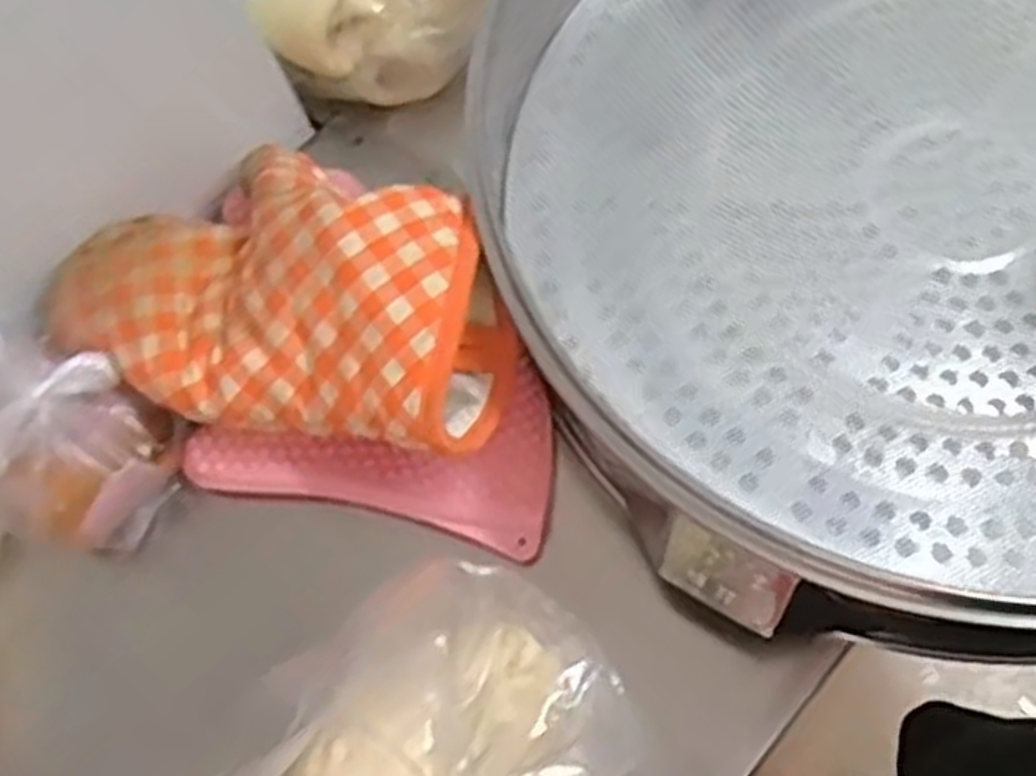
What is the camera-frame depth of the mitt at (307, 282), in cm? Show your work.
Edge pixels: (45, 294), (517, 347)
Actual span across the view ≈ 22.4 cm
Span in the image = √((517 − 45)² + (347 − 294)²) = 475 px
Focal length ≈ 1100 px
Depth = focal length × actual span / span in the image = 1100 × 22.4 / 475 = 51.9 cm
